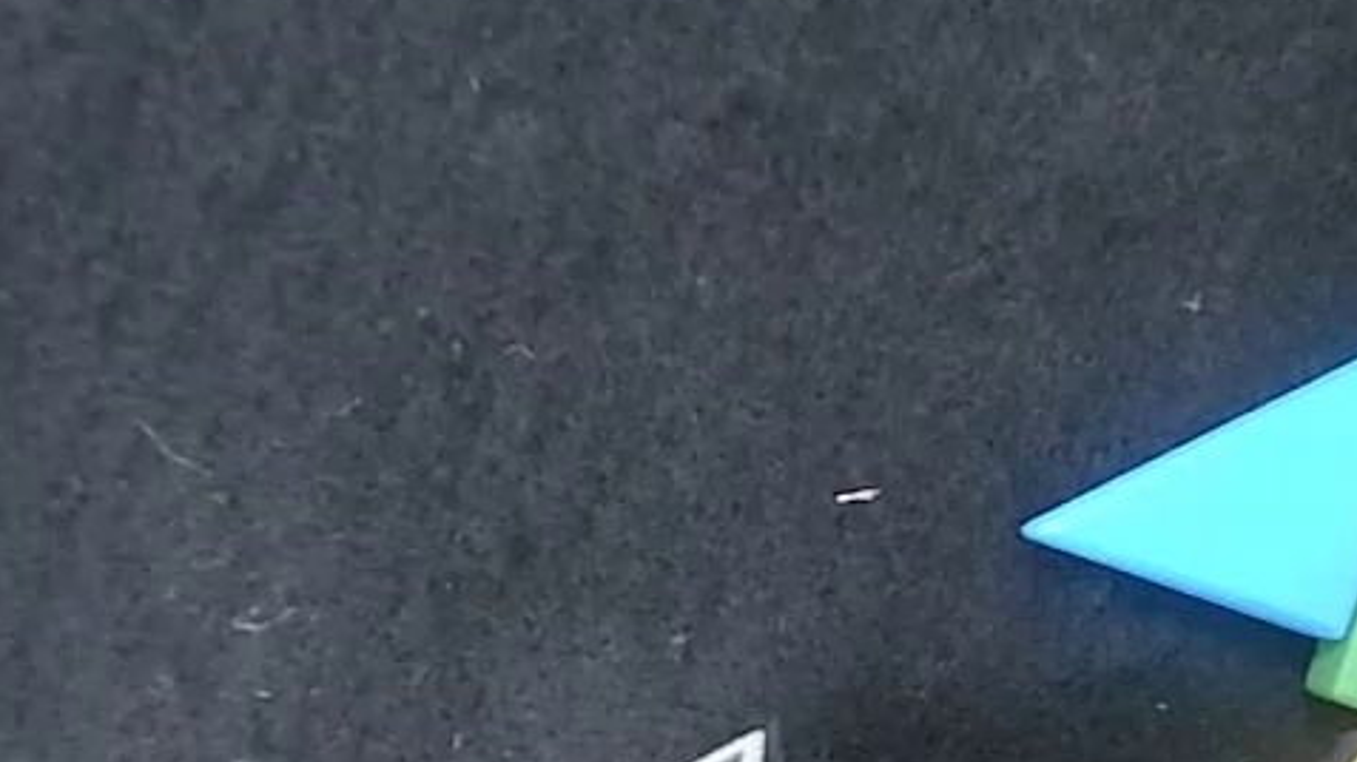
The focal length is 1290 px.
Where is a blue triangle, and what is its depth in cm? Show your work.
Pixel: (1261, 516)
Edge pixels: (1233, 423), (1338, 637)
Apparent size = sqrt((1338 - 1233)**2 + (637 - 423)**2) = 238 px
Physical size ~ 2.4 cm
Depth = focal length * physical size / apparent size = 1290 * 2.4 / 238 = 13.0 cm
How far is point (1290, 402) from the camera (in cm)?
12.8
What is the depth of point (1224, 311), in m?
0.135
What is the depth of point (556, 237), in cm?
13.1
